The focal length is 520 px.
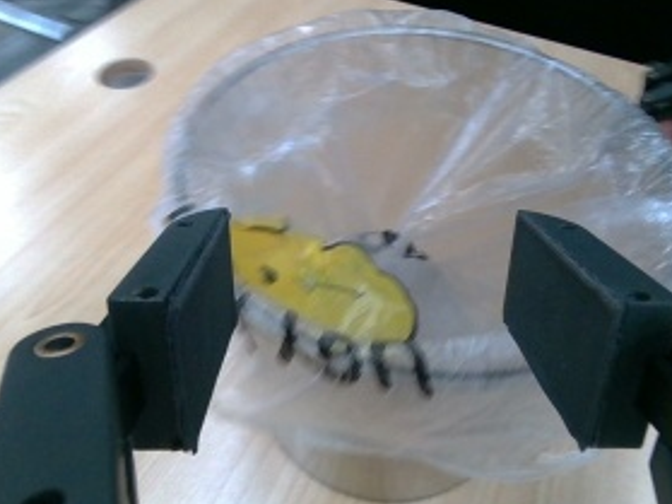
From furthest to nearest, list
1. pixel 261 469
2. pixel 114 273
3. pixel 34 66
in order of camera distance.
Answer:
pixel 34 66 > pixel 114 273 > pixel 261 469

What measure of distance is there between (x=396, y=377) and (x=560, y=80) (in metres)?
0.15

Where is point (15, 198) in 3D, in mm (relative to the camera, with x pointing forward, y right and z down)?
(377, -230, -38)

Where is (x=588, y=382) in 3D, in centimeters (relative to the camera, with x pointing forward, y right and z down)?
(8.2, 4.0, 2.1)

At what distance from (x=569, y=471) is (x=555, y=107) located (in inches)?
7.13

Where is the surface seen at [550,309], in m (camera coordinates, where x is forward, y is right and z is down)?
(0.094, 0.039, 0.011)

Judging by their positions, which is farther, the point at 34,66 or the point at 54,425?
the point at 34,66

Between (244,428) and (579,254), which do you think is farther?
(244,428)

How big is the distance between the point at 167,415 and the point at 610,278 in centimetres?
7.3

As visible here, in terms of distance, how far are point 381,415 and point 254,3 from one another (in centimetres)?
53.7

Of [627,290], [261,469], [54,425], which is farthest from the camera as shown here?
[261,469]

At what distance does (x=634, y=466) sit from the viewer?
10.35 inches

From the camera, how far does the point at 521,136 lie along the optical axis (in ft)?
0.68

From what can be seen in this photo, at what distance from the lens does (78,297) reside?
12.76 inches

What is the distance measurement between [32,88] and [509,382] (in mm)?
491

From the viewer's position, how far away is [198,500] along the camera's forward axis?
0.25 meters

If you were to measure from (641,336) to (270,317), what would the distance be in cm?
8.6

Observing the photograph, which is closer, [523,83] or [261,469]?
[523,83]

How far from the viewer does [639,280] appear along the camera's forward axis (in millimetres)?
82

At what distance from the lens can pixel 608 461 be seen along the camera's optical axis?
26.5cm

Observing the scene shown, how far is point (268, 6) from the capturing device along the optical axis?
564mm

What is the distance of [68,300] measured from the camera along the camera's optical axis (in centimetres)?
32.3

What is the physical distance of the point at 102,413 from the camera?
0.197 ft
